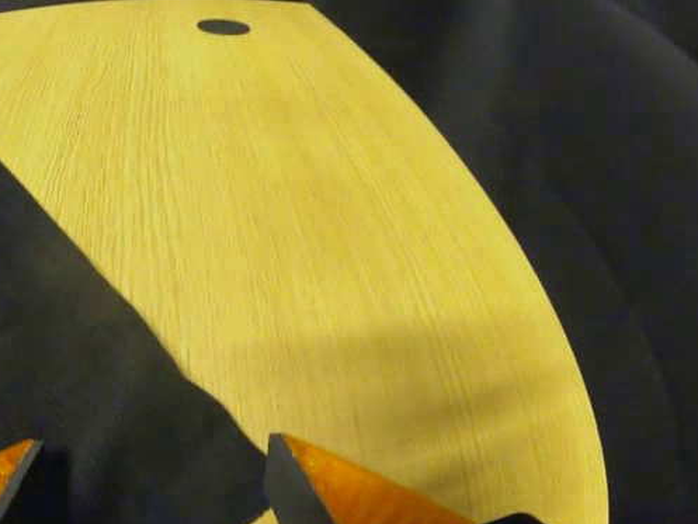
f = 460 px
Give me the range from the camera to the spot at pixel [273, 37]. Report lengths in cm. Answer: 44.5
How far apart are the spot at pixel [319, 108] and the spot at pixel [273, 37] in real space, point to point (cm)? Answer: 17.7
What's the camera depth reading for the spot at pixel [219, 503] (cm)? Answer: 13.7
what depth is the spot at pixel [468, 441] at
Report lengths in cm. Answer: 19.1
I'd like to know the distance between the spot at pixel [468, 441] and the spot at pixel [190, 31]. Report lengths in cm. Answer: 46.7
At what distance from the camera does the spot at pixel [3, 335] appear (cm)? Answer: 14.6
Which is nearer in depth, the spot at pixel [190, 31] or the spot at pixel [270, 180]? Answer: spot at pixel [270, 180]
